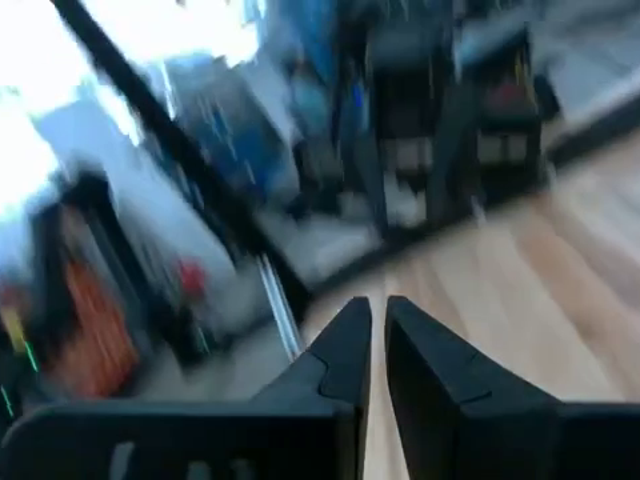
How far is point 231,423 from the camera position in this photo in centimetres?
3.5

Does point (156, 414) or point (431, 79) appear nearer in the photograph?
point (156, 414)

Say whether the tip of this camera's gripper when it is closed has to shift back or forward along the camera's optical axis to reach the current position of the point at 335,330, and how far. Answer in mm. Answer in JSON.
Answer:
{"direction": "back", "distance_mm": 24}

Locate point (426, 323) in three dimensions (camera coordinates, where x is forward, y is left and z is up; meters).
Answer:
(0.087, -0.022, -0.017)

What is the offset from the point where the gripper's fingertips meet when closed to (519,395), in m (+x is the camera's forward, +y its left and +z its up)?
(-0.049, -0.013, -0.003)

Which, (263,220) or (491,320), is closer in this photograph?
(491,320)

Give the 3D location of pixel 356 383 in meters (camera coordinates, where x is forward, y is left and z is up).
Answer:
(0.064, -0.005, -0.021)

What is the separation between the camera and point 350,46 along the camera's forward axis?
34.7 centimetres

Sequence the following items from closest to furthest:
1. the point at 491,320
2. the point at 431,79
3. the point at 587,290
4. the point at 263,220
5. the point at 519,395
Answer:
the point at 519,395 → the point at 431,79 → the point at 587,290 → the point at 491,320 → the point at 263,220

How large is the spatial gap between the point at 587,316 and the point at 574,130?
0.371m

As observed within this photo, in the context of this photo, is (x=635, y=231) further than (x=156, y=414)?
Yes

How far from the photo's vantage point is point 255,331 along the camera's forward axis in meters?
0.756

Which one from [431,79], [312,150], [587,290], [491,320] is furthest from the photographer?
[491,320]

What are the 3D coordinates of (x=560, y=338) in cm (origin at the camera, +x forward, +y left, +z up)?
(36.0, -20.5, -8.3)

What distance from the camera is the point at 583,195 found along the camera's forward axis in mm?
500

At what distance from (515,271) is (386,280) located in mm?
195

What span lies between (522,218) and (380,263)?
21.9 cm

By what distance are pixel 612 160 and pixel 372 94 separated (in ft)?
1.229

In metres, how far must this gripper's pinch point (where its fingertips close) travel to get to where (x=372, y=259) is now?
0.597

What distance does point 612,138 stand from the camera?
1.828 ft

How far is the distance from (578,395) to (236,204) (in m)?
0.514

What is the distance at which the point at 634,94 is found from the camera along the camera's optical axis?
0.590 m

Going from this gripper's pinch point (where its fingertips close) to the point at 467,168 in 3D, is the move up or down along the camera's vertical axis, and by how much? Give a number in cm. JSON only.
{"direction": "up", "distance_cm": 7.1}

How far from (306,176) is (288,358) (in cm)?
33.3

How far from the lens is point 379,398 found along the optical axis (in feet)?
1.429

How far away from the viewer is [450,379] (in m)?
0.067

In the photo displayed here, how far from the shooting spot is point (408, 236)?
2.264 ft
